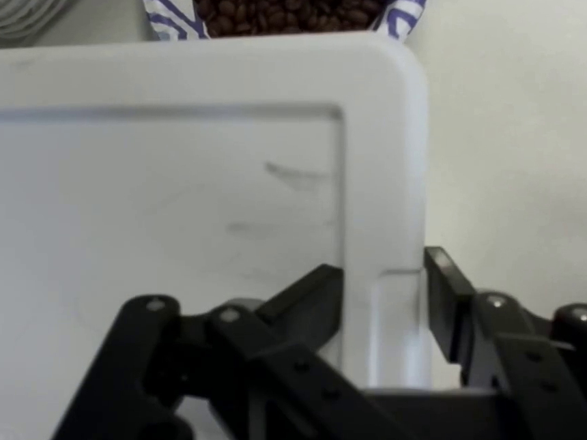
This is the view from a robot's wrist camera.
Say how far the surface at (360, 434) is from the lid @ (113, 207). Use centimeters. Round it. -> They're about 13 centimeters apart.
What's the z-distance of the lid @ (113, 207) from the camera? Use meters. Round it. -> I'd estimate 0.17 meters.
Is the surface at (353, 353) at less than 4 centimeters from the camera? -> Nope
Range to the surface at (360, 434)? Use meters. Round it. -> Its depth is about 0.07 meters.
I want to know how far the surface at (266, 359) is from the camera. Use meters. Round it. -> Depth: 0.10 meters.
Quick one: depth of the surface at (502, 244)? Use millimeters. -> The depth is 262 millimeters.
